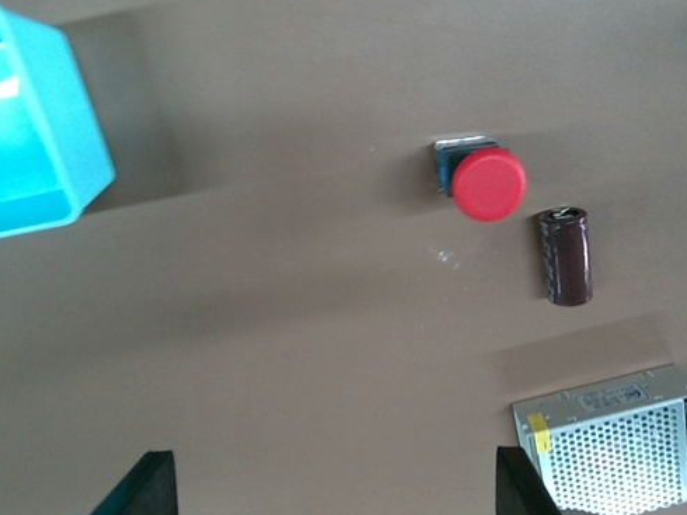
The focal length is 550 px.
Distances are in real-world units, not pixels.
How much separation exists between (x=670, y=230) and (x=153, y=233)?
35.2 cm

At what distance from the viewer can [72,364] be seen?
1.305 feet

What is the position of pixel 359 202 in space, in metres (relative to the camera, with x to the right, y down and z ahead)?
(0.011, -0.036, 0.357)

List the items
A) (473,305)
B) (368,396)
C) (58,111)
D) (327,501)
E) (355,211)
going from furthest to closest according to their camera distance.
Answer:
(327,501) > (368,396) > (473,305) > (355,211) > (58,111)

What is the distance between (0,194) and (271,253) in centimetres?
17.5

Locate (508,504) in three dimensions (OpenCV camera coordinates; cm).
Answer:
(4.1, 6.1, 13.2)

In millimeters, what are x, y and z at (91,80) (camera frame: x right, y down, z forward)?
(-151, -106, 332)

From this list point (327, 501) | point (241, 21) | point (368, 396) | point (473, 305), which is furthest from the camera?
point (327, 501)

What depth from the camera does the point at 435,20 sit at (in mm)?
319

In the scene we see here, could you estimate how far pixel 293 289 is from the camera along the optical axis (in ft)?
1.24

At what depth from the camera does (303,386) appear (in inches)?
15.94

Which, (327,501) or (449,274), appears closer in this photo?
(449,274)

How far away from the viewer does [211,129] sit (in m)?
0.34

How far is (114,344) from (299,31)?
248mm

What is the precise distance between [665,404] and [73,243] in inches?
16.51

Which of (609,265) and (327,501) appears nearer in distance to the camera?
(609,265)

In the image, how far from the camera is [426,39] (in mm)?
323

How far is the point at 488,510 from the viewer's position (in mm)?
447

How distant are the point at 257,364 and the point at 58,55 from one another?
231 millimetres

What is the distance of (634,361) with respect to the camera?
398 mm

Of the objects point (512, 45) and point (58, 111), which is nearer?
point (58, 111)

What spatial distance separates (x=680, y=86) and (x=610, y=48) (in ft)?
0.18

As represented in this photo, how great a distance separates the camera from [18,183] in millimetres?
354
